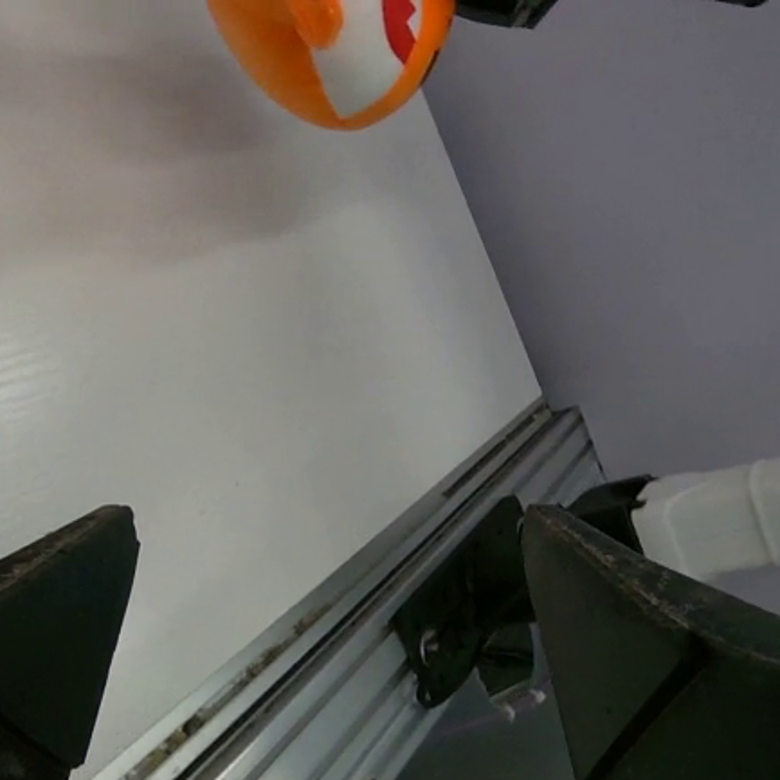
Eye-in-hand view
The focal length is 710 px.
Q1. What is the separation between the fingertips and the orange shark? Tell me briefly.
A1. It's 9.6 inches.

